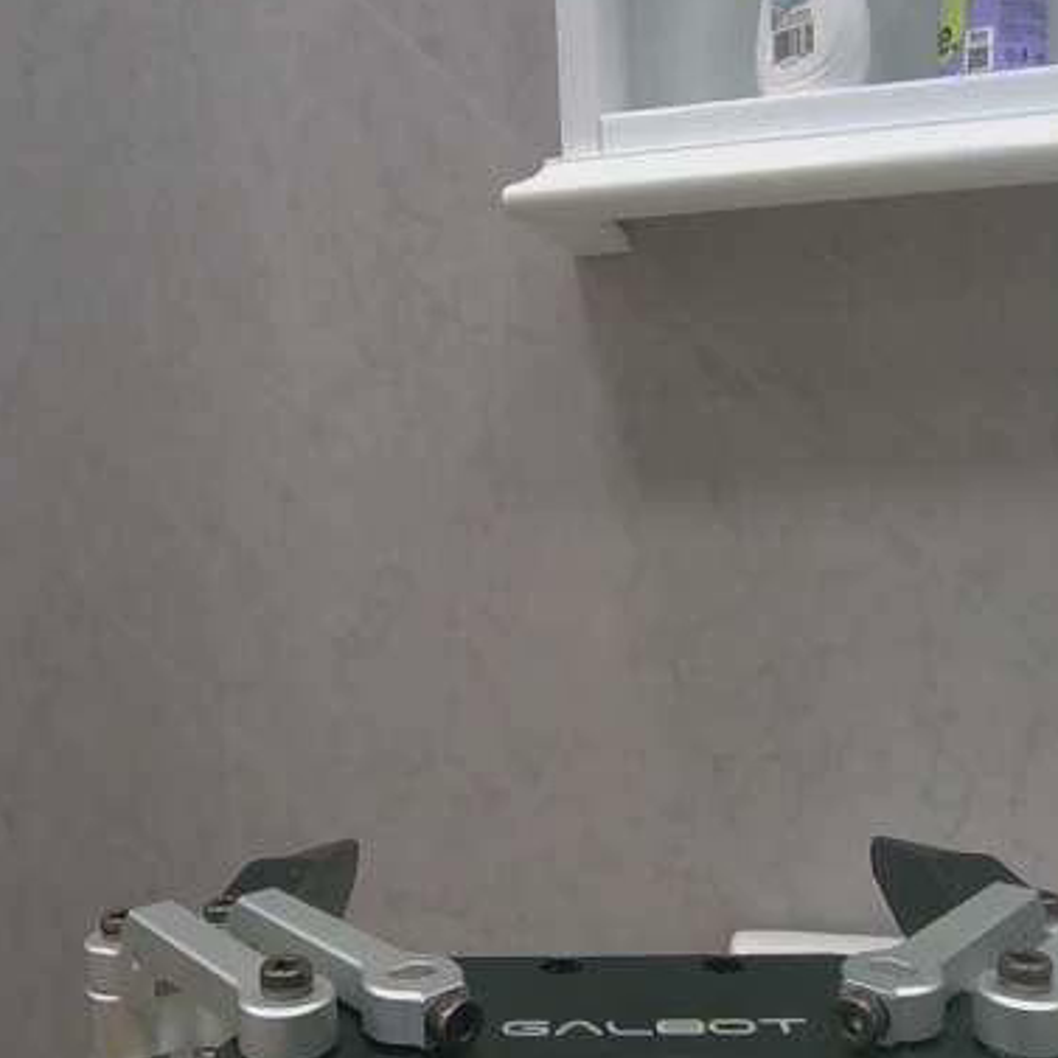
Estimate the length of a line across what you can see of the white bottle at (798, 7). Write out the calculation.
Physical size ≈ 4.3 cm
Edge pixels: (761, 7), (868, 7)
Apparent size = 868 − 761 = 107 px
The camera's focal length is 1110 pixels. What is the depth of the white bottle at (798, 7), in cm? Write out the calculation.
Depth = focal length × physical size ÷ apparent size = 1110 × 4.3 ÷ 107 = 44.6 cm
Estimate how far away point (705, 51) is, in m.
0.536
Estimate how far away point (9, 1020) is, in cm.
74.0
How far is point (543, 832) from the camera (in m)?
0.630
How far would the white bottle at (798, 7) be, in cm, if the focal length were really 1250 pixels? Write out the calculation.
Depth = focal length × physical size ÷ apparent size = 1250 × 4.3 ÷ 107 = 50.2 cm
